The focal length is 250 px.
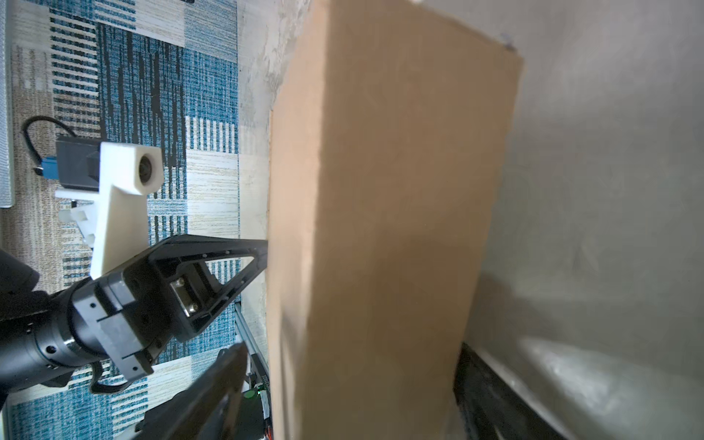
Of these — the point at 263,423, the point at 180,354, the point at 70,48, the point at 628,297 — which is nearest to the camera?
the point at 628,297

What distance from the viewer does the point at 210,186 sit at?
1.982 ft

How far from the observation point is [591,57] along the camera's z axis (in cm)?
7.4

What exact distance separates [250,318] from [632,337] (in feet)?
1.734

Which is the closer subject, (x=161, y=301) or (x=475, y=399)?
(x=475, y=399)

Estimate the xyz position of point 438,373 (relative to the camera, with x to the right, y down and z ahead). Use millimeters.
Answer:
(29, 48, 80)

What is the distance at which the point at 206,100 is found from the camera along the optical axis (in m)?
0.589

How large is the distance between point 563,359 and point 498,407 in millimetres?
35

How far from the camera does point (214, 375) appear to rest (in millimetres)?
75

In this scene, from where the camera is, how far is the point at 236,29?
24.27 inches

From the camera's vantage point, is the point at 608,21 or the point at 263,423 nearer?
the point at 608,21

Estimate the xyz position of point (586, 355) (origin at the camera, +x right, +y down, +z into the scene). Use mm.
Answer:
(75, 41, 78)

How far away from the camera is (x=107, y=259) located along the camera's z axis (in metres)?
0.167

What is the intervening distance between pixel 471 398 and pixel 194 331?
0.611 feet

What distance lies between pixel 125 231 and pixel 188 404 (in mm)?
166

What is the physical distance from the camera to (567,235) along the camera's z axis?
8.1 cm

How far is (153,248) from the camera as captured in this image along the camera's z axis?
0.180 m

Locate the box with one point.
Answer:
(381, 190)
